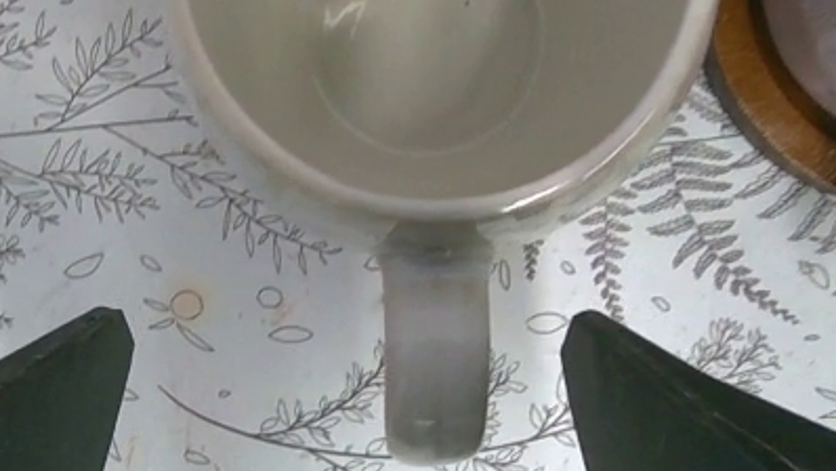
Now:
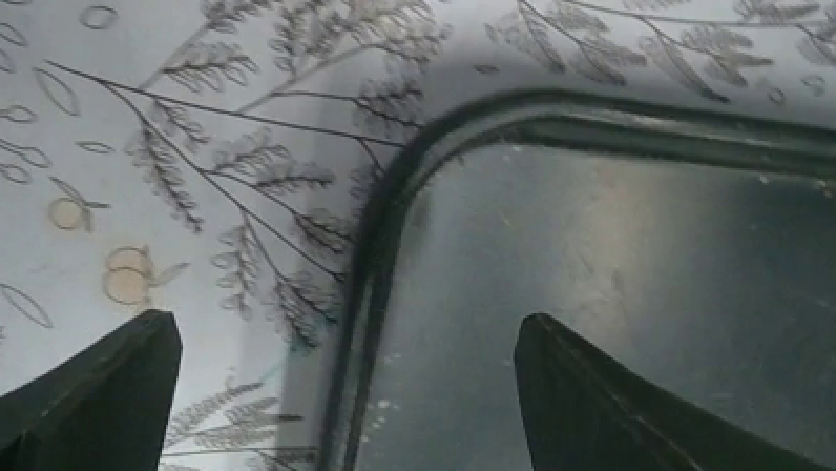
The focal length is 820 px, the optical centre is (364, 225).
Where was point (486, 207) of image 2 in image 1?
out of view
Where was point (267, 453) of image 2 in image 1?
out of view
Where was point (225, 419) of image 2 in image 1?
out of view
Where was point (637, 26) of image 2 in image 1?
out of view
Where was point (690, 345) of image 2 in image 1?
out of view
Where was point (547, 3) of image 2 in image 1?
out of view
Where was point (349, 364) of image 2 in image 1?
out of view
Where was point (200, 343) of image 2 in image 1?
out of view
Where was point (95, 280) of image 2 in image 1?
out of view
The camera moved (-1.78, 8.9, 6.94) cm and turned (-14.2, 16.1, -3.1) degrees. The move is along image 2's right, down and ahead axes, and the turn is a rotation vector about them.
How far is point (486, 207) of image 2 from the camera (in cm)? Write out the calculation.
Same point in image 1: out of view, so can't triangulate
Depth: about 18.9 cm
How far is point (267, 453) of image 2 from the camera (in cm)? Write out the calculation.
Same point in image 1: out of view, so can't triangulate
Depth: about 20.0 cm
